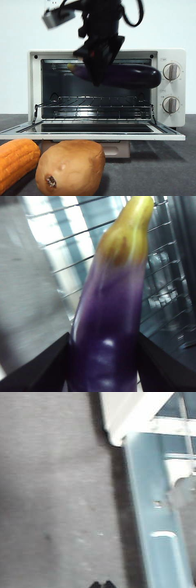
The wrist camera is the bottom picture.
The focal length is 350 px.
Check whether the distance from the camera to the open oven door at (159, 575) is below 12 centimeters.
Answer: no
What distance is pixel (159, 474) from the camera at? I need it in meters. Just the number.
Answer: 0.26
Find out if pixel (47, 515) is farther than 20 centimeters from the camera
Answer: yes
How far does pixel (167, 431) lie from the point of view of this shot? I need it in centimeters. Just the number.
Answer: 28
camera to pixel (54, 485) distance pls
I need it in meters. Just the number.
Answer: 0.27
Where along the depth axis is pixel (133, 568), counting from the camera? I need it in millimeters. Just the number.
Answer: 268
